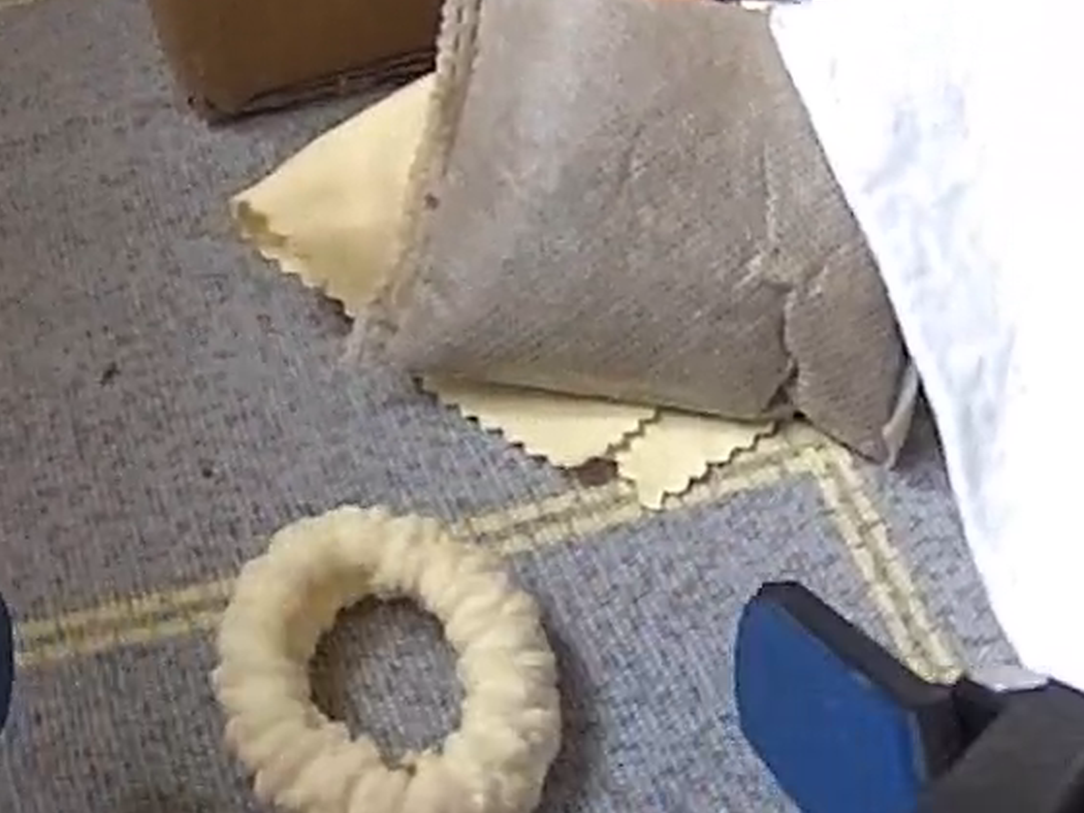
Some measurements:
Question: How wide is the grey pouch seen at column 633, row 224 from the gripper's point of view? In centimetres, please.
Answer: 6

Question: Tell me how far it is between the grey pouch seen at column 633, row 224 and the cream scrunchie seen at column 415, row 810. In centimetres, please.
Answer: 8

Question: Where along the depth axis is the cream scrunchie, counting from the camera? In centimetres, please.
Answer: 15

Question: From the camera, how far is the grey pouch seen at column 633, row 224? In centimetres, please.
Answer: 19

